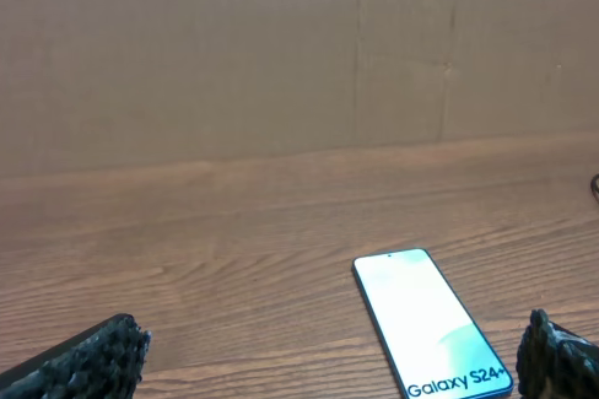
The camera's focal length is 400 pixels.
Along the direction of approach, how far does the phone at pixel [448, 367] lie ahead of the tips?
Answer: It's 124 millimeters.
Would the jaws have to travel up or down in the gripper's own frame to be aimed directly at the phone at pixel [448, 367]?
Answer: Shift down.
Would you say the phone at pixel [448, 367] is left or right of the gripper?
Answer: Right, that's it.
